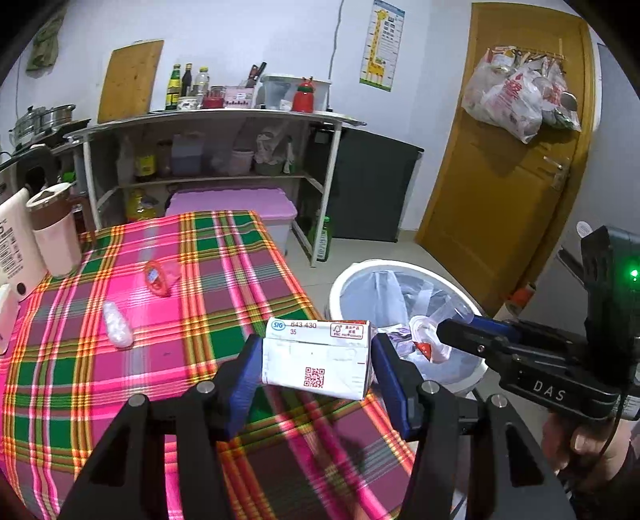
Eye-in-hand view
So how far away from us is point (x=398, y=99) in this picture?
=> Roughly 120.1 centimetres from the viewpoint.
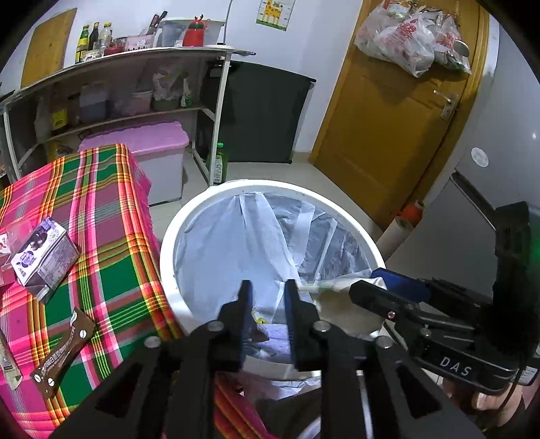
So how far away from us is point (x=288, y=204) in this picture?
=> Roughly 29.4 centimetres from the viewpoint.
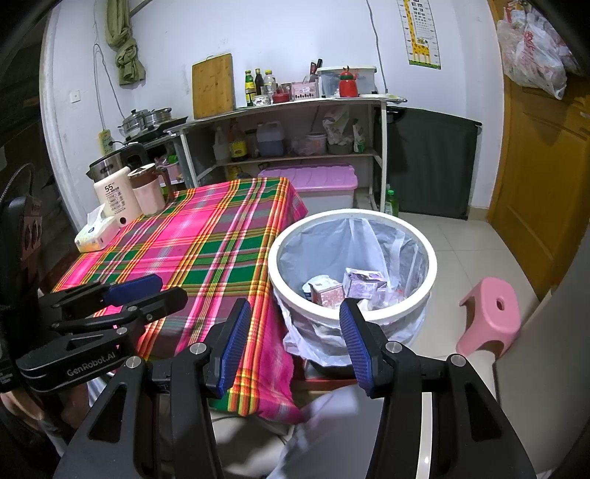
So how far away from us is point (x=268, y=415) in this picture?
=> Roughly 18.6 centimetres from the viewpoint.
